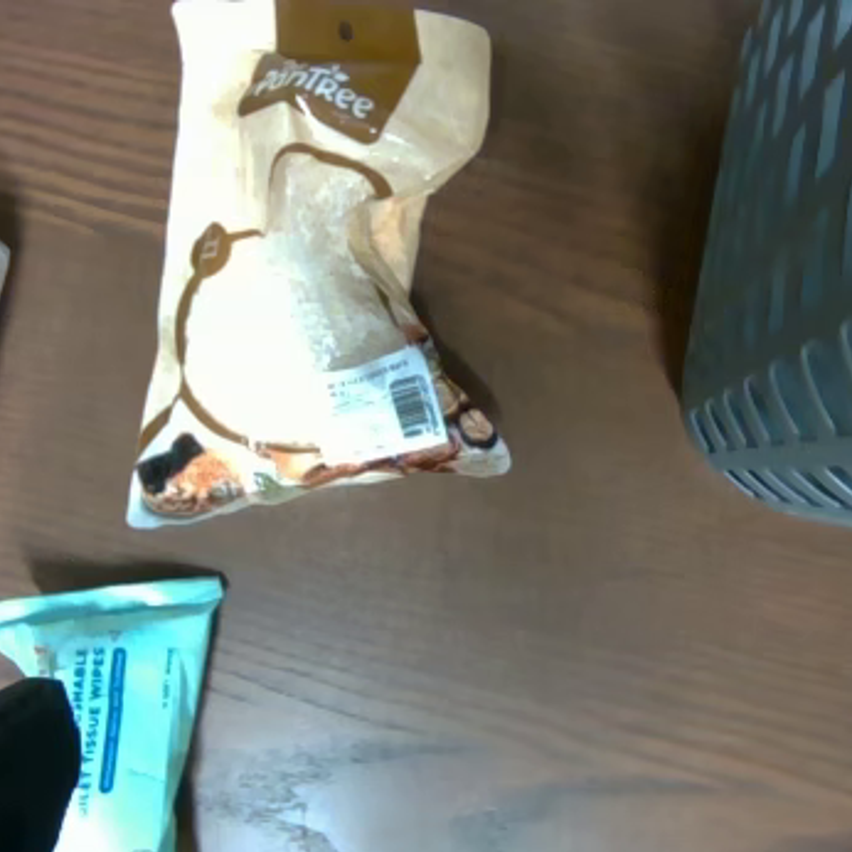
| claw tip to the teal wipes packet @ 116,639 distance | 23.8 centimeters. |
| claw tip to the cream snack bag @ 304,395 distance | 23.4 centimeters. |
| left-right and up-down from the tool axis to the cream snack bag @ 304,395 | Left by 5.9 centimeters and down by 5.0 centimeters. |
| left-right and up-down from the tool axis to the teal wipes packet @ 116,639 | Left by 12.4 centimeters and down by 12.3 centimeters. |
